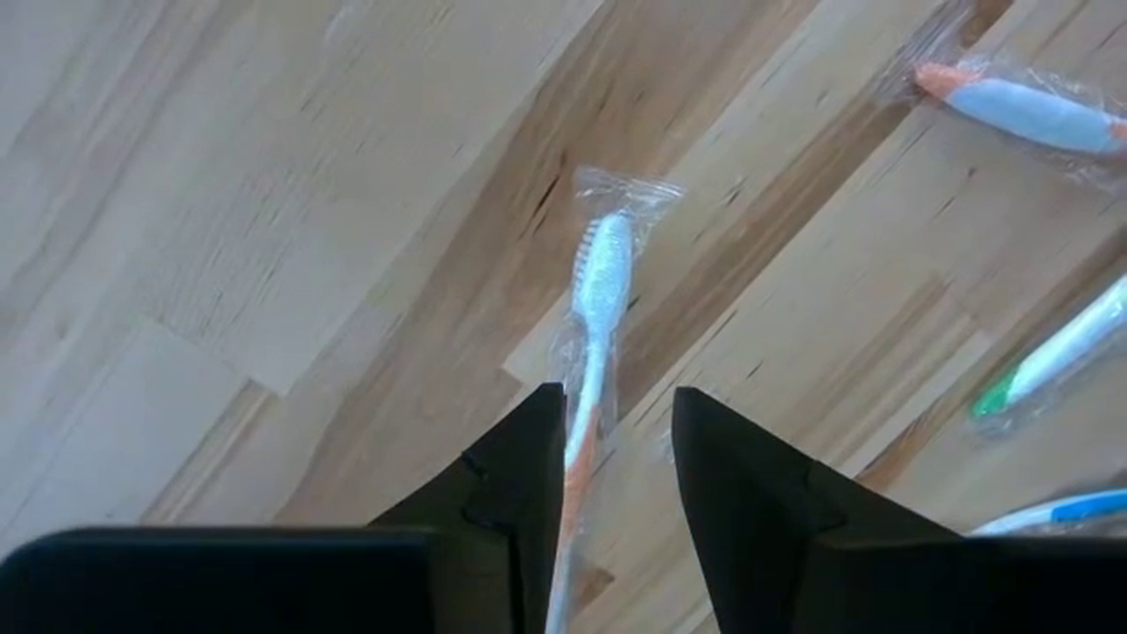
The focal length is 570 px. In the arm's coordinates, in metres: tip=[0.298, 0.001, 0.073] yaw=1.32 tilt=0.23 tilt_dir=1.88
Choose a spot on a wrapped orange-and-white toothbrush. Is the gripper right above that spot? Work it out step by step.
Wrapped orange-and-white toothbrush: pixel (596, 326)
Spot straight below the gripper: (558, 335)
Offset right in the picture: about 0.011 m
Offset up in the picture: about 0.003 m
Picture right, in the arm's axes = (cos(yaw), sin(yaw)) = (cos(1.32), sin(1.32)) = (0.248, 0.969)
Picture up, in the arm's axes = (-sin(yaw), cos(yaw)) = (-0.969, 0.248)
Move = offset right * picture right + offset up * picture up = 0.011 * (0.248, 0.969) + 0.003 * (-0.969, 0.248) = (0.000, 0.011) m
New position = tip + move = (0.298, 0.001) + (0.000, 0.011) = (0.298, 0.012) m
Distance to move = sqrt(0.000^2 + 0.011^2) = 0.011 m
Lined up (within 0.02 m)? 0.011 < 0.02, so yes
